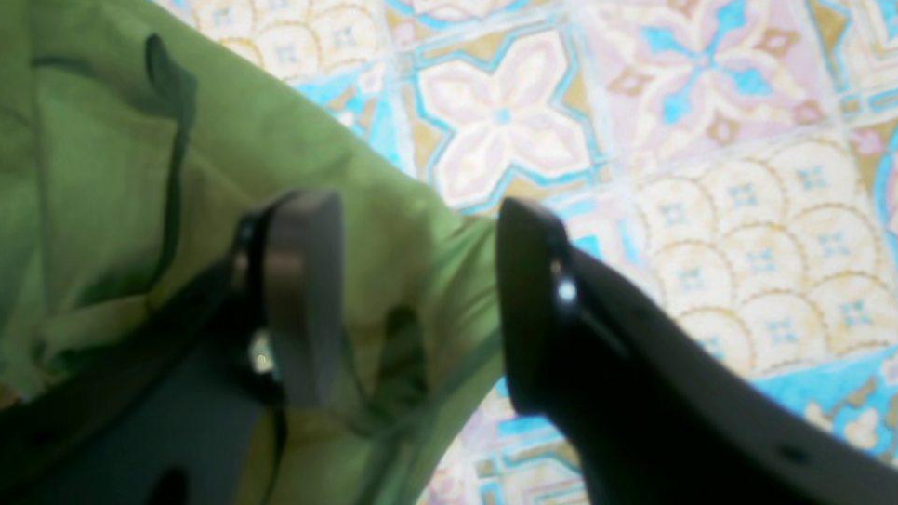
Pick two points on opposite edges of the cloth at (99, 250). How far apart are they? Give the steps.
Real size ≈ 16.2 cm
Edge pixels: (10, 386), (231, 53)
Apparent size = sqrt((231 - 10)^2 + (386 - 53)^2) = 400 px
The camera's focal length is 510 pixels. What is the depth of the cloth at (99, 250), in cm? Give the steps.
Depth = focal length * real size / apparent size = 510 * 16.2 / 400 = 20.7 cm
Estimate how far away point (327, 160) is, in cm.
20.1
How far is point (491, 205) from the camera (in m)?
0.222
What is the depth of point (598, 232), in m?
0.216
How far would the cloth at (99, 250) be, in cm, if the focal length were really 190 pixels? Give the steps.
Depth = focal length * real size / apparent size = 190 * 16.2 / 400 = 7.7 cm
